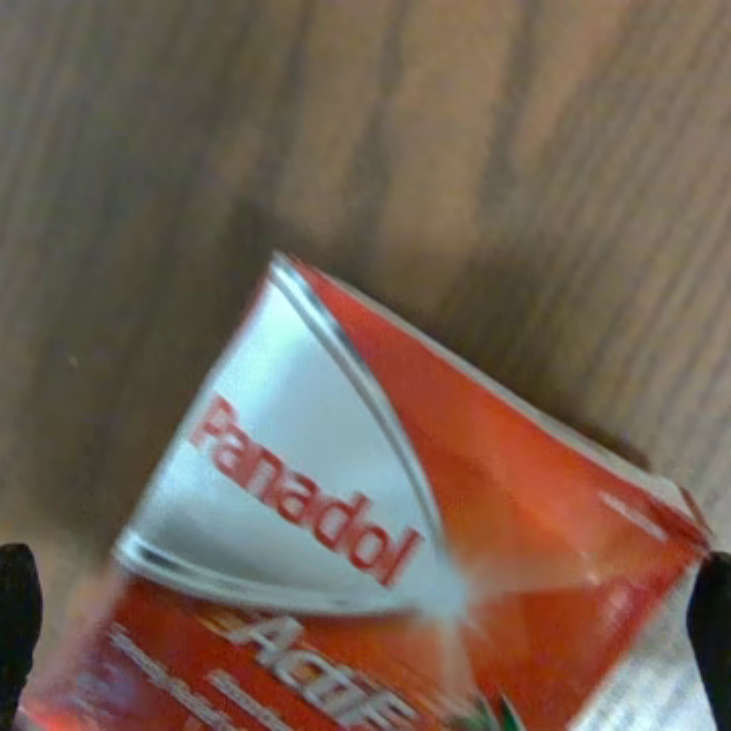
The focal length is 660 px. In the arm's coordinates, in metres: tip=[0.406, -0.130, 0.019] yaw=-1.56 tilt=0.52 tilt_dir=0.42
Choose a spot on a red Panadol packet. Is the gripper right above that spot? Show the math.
Red Panadol packet: pixel (403, 561)
Spot straight below the gripper: (362, 604)
Gap right in the image ≈ 0.007 m
Gap up in the image ≈ 0.008 m
Image right, in the arm's axes = (cos(yaw), sin(yaw)) = (cos(-1.56), sin(-1.56)) = (0.011, -1.000)
Image up, in the arm's axes = (-sin(yaw), cos(yaw)) = (1.000, 0.011)
Move = gap right × image right + gap up × image up = 0.007 × (0.011, -1.000) + 0.008 × (1.000, 0.011) = (0.008, -0.007) m
New position = tip + move = (0.406, -0.130) + (0.008, -0.007) = (0.414, -0.137) m
Distance to move = √(0.008² + (-0.007)²) = 0.011 m
Lined up (within 0.02 m)? 0.011 < 0.02, so yes
